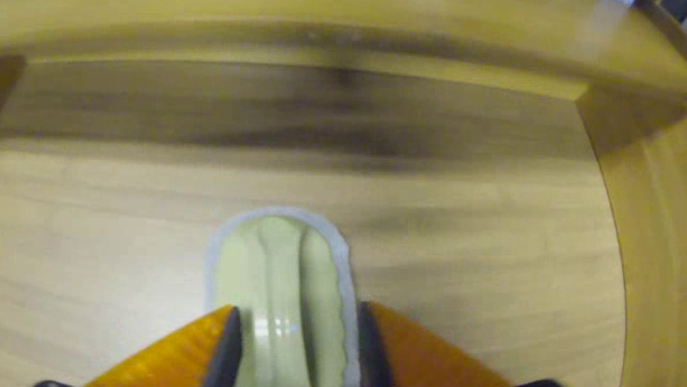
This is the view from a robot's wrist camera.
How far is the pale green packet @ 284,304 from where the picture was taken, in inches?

about 6.2 inches

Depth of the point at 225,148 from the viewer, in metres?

about 0.229 metres

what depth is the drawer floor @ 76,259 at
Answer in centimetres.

about 18.0 centimetres

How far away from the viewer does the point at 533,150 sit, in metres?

about 0.265 metres

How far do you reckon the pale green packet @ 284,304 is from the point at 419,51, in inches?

about 5.1 inches

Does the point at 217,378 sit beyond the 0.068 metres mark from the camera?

yep

